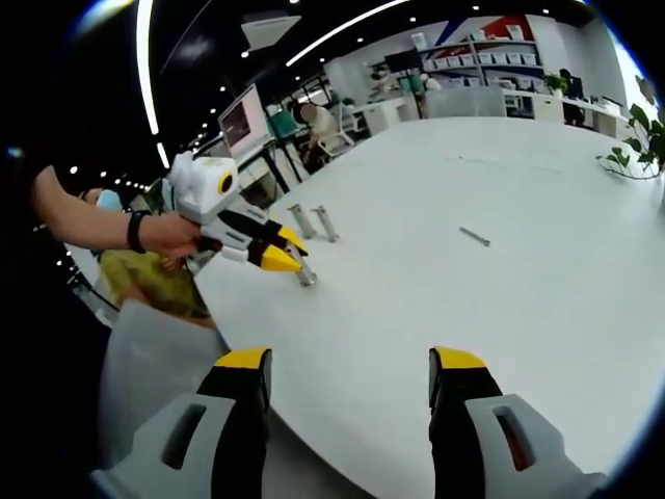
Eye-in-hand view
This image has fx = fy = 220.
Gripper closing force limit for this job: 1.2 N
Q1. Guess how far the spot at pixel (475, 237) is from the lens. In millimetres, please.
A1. Somewhere near 248 mm.

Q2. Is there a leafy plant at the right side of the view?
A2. Yes, a green leafy plant is at the right edge.

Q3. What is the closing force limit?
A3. The closing force limit is 1.2 N.

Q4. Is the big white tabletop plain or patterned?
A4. The big white tabletop is plain, with no printed pattern.

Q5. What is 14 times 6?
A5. It is 84.

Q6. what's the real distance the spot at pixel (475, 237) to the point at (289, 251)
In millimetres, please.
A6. Looks like 236 mm.

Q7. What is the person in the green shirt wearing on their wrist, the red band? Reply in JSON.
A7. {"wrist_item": "band", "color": "black", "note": "The band is black, not red."}

